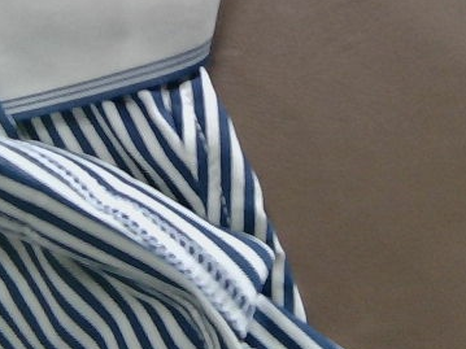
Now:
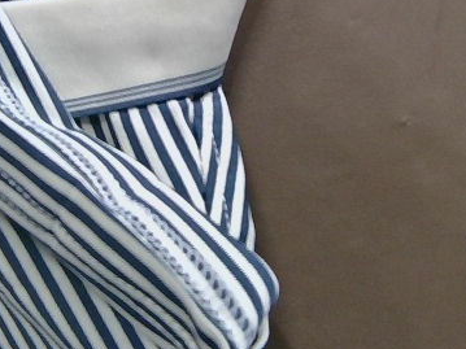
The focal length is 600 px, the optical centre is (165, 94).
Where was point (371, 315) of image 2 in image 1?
out of view
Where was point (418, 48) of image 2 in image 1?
out of view
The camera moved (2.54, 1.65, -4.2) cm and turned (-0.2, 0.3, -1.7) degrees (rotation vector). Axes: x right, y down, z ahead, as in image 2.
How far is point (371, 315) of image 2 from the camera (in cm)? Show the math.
Match in image 1: out of view, so can't triangulate
Estimated depth: about 19.3 cm
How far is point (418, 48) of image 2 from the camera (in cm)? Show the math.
Match in image 1: out of view, so can't triangulate
Estimated depth: about 19.2 cm
